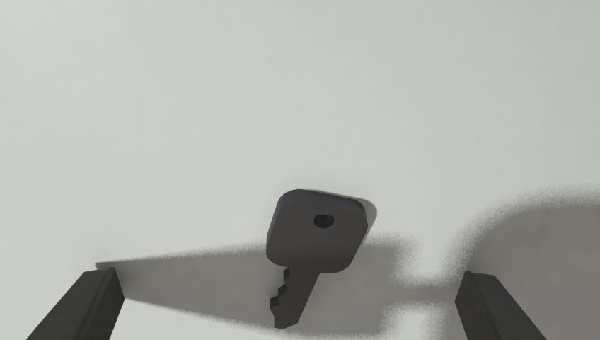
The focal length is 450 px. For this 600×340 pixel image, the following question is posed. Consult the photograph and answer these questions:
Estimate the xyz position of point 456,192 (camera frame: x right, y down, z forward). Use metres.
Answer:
(0.031, 0.004, 0.088)

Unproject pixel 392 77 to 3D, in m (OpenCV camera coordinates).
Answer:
(0.015, -0.015, 0.073)

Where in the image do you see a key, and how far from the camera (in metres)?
[310, 245], 0.090 metres

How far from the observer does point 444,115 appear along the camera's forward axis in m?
0.077

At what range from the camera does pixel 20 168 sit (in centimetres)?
8.2

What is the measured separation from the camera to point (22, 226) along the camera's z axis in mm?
90

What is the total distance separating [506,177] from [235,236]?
0.181 feet

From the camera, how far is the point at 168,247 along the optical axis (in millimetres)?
95

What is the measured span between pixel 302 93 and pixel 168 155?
2.7 cm

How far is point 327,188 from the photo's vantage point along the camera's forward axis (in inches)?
3.41

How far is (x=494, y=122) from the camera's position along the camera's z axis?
7.9cm

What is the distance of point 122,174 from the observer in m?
0.083

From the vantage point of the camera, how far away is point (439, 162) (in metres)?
0.084
